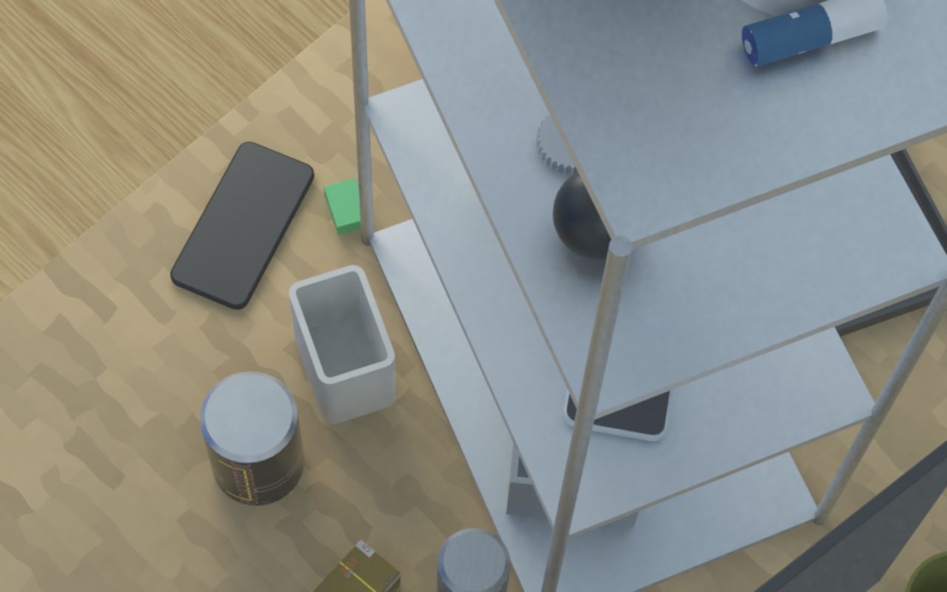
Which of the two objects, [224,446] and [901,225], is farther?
[224,446]

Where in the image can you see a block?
(344, 205)

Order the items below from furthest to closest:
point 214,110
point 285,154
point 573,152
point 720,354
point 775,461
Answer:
point 214,110 > point 285,154 > point 775,461 > point 720,354 > point 573,152

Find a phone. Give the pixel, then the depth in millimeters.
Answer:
[242,225], 1752 millimeters

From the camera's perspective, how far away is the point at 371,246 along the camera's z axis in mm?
1751

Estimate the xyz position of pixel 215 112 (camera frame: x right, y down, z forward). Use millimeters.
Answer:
(-346, -246, 2782)

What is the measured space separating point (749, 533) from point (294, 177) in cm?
48.7

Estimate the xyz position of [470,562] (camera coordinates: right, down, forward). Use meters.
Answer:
(-0.002, 0.193, 1.505)

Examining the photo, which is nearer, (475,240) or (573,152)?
(573,152)

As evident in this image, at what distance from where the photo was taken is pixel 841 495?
167.5 cm

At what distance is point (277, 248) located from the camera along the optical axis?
175.0 cm

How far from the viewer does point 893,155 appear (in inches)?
70.96

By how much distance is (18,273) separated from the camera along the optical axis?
2676 millimetres

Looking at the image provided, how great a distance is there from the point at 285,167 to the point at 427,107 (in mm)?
268

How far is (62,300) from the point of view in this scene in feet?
5.669

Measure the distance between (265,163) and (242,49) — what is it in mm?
1078

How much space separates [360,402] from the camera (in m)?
1.666

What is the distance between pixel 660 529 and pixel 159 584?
0.398 m

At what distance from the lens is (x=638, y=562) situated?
5.373 feet
